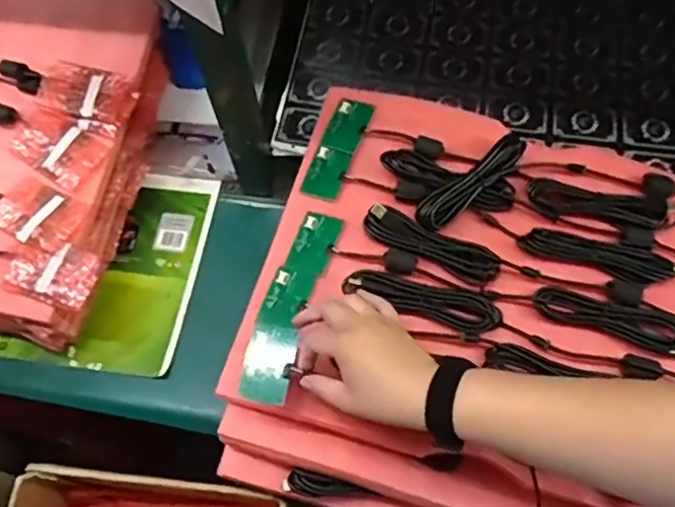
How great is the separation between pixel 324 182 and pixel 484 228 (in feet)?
0.604

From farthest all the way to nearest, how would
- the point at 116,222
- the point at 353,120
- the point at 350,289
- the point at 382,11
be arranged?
the point at 382,11 → the point at 116,222 → the point at 353,120 → the point at 350,289

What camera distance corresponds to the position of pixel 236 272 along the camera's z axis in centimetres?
79.4

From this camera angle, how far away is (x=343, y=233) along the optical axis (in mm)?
656

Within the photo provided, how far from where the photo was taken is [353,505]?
60.9cm

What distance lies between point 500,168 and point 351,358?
0.283 metres

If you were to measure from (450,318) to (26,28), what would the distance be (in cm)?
64.7

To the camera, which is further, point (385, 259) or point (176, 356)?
point (176, 356)

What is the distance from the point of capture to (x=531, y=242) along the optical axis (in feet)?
2.078

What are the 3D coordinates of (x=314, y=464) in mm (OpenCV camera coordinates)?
(-22, 204, 587)

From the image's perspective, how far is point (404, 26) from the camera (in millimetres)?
923

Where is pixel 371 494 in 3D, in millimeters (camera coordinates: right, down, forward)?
(33, 234, 593)

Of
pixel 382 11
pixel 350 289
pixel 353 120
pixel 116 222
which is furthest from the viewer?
pixel 382 11

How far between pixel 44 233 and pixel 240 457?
34.0 centimetres

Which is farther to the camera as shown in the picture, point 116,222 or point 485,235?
point 116,222

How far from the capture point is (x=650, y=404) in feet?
1.351

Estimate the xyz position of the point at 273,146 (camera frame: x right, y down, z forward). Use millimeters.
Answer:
(-89, -148, 843)

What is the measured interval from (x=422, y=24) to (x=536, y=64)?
0.590 ft

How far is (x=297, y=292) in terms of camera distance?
63.6 centimetres

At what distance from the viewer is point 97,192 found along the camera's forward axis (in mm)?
737

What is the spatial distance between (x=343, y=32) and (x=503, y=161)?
1.272 feet

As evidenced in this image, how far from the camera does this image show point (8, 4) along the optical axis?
0.786 metres

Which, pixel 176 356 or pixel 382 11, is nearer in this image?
pixel 176 356
